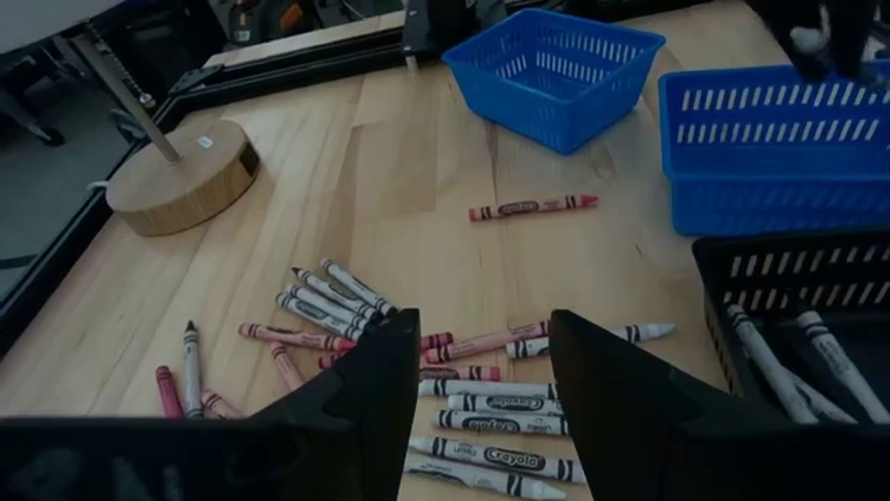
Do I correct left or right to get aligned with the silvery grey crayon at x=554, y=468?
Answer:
For alignment with the silvery grey crayon at x=554, y=468, the direction of travel is right.
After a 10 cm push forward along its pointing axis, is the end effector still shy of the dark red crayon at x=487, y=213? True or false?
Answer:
True
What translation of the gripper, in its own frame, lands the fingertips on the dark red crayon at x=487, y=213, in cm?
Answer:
The TCP reaches the dark red crayon at x=487, y=213 after a tool-frame translation of 1.8 cm right, 3.1 cm down and 22.8 cm forward.
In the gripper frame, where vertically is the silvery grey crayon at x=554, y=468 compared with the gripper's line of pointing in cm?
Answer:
In the wrist view, the vertical jog that puts the tool tip in line with the silvery grey crayon at x=554, y=468 is 10.7 cm down.
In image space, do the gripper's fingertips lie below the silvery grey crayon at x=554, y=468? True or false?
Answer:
False.
